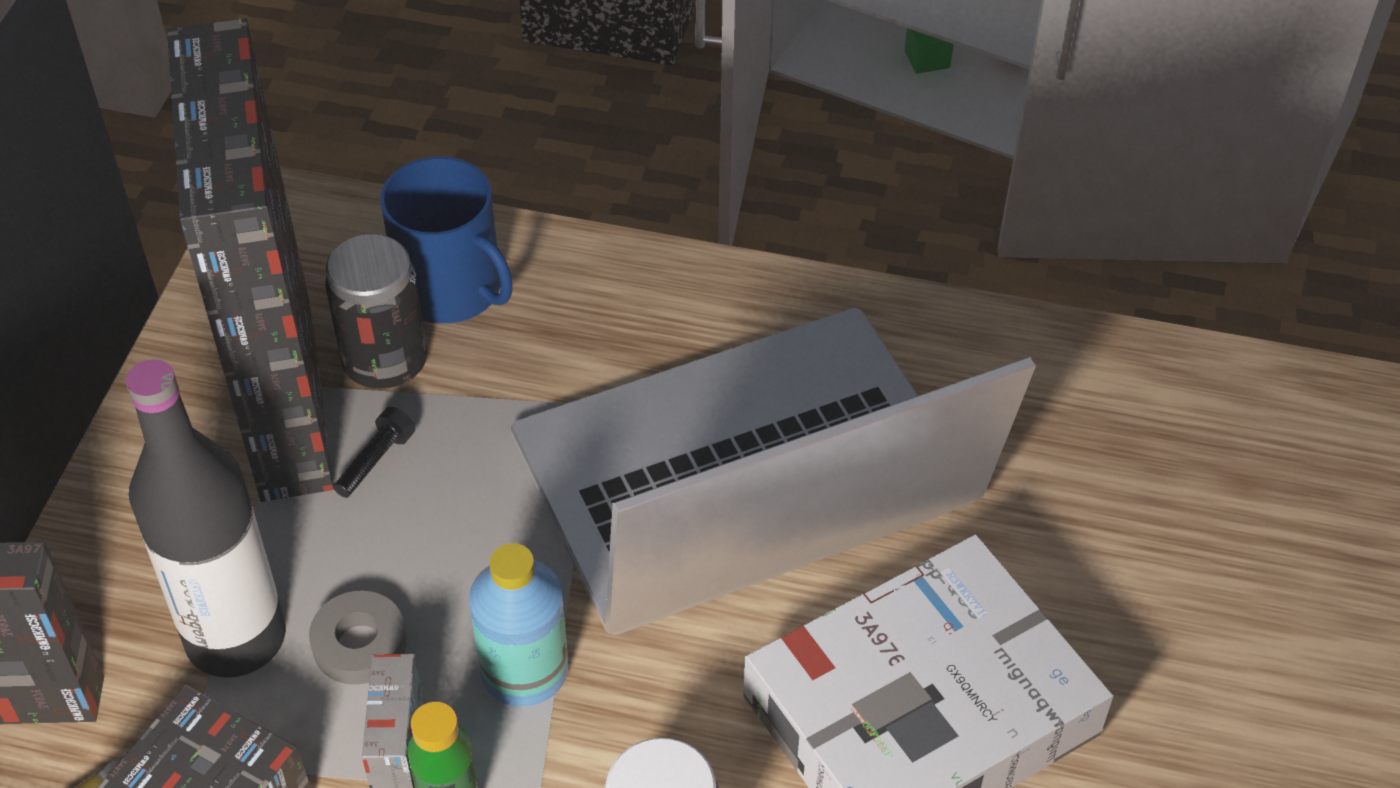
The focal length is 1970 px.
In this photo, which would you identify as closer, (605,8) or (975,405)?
(975,405)

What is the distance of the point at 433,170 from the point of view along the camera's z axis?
1652 mm

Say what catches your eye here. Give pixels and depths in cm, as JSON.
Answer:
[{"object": "bottle", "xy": [440, 749], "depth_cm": 129.9}]

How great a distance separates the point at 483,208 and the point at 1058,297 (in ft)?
3.724

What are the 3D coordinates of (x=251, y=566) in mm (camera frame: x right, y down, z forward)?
(-313, 120, 1377)

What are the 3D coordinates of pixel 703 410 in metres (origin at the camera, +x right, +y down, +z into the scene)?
(0.003, 0.013, 1.597)

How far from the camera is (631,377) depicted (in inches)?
64.39

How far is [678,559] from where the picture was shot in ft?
4.611

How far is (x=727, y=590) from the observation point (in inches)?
58.73

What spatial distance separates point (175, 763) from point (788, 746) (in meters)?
0.421

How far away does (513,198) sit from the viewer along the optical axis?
2652 millimetres

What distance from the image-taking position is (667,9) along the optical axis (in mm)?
2738

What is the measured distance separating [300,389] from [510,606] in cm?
24.5

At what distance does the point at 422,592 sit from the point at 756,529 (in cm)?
27.0

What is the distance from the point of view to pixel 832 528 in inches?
58.11

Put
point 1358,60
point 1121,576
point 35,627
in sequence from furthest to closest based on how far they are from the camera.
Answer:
1. point 1358,60
2. point 1121,576
3. point 35,627

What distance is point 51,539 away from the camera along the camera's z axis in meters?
1.530

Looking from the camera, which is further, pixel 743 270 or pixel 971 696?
pixel 743 270
